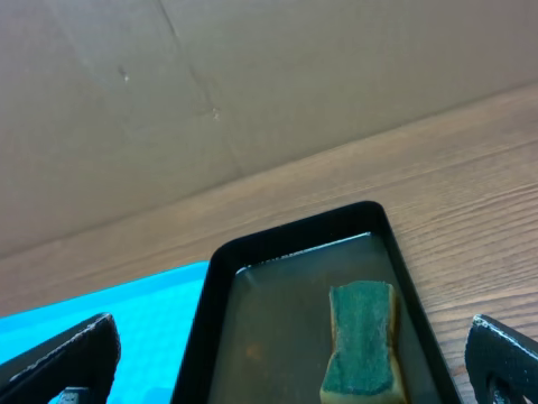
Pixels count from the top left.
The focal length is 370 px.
Prompt: Would moving the gripper 70 mm in its pointing direction leave it still before the sponge at 361,336?
Response: yes

Prompt: Report the horizontal and vertical correction that brings the gripper in line with the sponge at 361,336. No need to be exact.
Response: right 49 mm, then down 122 mm

